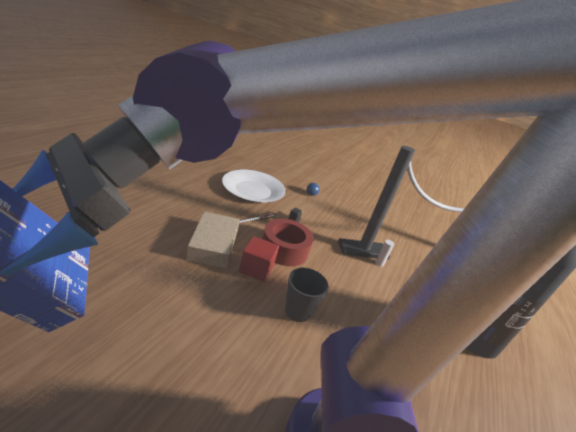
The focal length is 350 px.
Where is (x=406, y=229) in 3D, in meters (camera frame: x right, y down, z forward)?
(0.342, 0.040, 1.010)

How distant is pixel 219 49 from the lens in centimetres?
33.7

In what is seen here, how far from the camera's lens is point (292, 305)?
23.89 inches

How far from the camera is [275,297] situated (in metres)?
0.664

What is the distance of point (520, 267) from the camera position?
0.819 ft

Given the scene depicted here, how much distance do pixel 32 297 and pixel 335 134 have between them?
4.773ft

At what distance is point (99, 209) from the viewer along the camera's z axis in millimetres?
282

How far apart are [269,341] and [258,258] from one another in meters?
0.156

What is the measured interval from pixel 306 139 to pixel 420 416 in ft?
3.721

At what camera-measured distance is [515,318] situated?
60.4 centimetres

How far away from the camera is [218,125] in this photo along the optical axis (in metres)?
0.313

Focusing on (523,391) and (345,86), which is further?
(523,391)

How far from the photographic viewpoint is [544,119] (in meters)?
0.233

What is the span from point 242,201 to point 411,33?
0.727 m

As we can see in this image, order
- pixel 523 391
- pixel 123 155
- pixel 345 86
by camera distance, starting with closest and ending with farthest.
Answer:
pixel 345 86 < pixel 123 155 < pixel 523 391

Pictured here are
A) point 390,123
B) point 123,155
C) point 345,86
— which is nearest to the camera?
point 345,86

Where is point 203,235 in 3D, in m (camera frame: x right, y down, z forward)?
(-0.171, 0.039, 0.709)

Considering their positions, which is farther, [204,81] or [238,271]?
[238,271]

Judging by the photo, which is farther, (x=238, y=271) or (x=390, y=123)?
(x=238, y=271)

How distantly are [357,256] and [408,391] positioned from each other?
513 millimetres

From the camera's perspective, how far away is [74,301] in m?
0.335

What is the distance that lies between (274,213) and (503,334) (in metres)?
0.543

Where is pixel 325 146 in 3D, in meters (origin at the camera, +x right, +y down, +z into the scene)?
(0.155, -0.289, 1.448)
